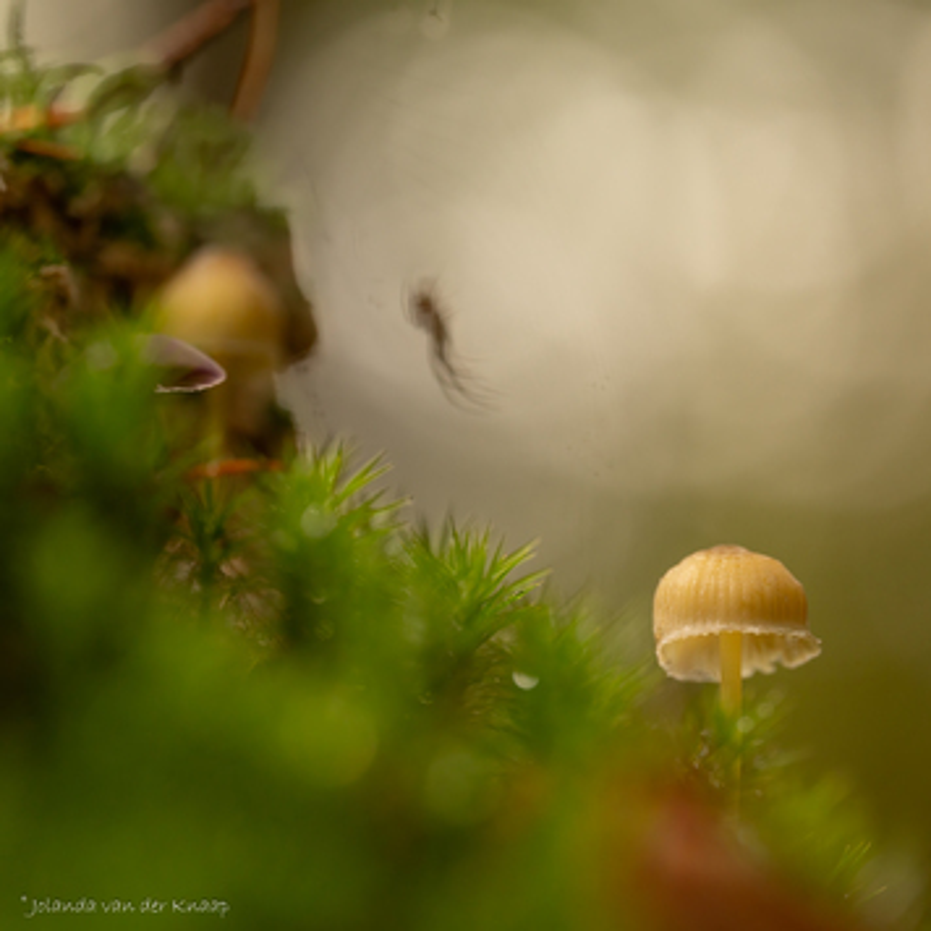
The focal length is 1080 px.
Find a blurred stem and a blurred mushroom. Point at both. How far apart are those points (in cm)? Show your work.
Blurred stem: pixel (733, 699), depth: about 7.3 cm
Blurred mushroom: pixel (228, 336), depth: about 8.4 cm
Difference in the image plane: about 4.6 cm
Depth difference = 8.4 - 7.3 = 1.1 cm
Total distance = sqrt(difference in the image plane^2 + depth difference^2) = sqrt(4.6^2 + 1.1^2) = 4.7 cm
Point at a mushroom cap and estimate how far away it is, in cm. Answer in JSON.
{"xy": [730, 610], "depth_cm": 7.4}
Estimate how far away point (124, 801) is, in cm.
3.2
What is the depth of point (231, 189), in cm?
8.3
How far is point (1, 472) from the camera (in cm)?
4.1
